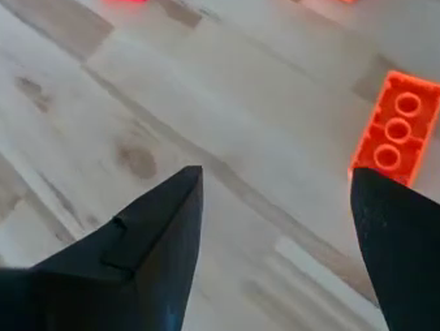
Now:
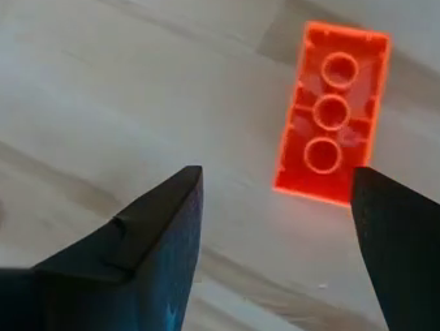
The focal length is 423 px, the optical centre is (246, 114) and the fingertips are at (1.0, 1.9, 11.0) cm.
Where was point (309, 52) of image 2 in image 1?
[387, 90]
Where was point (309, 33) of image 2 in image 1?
[389, 78]
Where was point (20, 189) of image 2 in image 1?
[169, 155]
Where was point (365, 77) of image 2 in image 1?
[424, 112]
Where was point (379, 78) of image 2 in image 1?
[434, 114]
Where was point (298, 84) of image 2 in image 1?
[377, 109]
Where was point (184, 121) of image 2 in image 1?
[290, 127]
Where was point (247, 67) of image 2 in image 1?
[341, 98]
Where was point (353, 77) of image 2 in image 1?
[416, 110]
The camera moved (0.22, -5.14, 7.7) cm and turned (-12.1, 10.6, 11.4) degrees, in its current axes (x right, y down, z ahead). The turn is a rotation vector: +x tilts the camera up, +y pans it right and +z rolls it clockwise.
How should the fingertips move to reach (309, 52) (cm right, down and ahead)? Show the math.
Same point in image 1: (387, 90)
Lens distortion: small
Corrected for the turn = (387, 90) rotated by (12.1, -10.6, -11.4) degrees = (292, -19)
Parallax in y = -19 - 52 = -71 px
Pixels from centre = -19 - 114 = -133 px
Depth = (focal length × move down - pixels from centre × move ahead) / parallax = (423 × (-5.14) - (-133) × 7.7) / (-71) = (-2174.22 - (-1024.1)) / (-71) = -1150.12 / (-71) = 16.2 cm
Right of the camera = (x - centre x) × depth / focal length = (309 - 246) × 16.2 / 423 = 2.4 cm
Down from the camera = (y - centre y) × depth / focal length = (52 - 114) × 16.2 / 423 = -2.4 cm
From the fingertips = (right, down, depth) - fingertips = (2.4, -2.4, 16.2) - (1.0, 1.9, 11.0) = (1.4, -4.3, 5.2) cm
Would closing now pinch that exact spot? no
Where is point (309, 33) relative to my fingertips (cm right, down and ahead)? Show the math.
Same point in image 1: (389, 78)
Lens distortion: small
Corrected for the turn = (389, 78) rotated by (12.1, -10.6, -11.4) degrees = (292, -32)
Parallax in y = -32 - 33 = -65 px
Pixels from centre = -32 - 114 = -146 px
Depth = (focal length × move down - pixels from centre × move ahead) / parallax = (423 × (-5.14) - (-146) × 7.7) / (-65) = (-2174.22 - (-1124.2)) / (-65) = -1050.02 / (-65) = 16.2 cm
Right of the camera = (x - centre x) × depth / focal length = (309 - 246) × 16.2 / 423 = 2.4 cm
Down from the camera = (y - centre y) × depth / focal length = (33 - 114) × 16.2 / 423 = -3.1 cm
From the fingertips = (right, down, depth) - fingertips = (2.4, -3.1, 16.2) - (1.0, 1.9, 11.0) = (1.4, -5.0, 5.2) cm
Would closing now pinch that exact spot? no
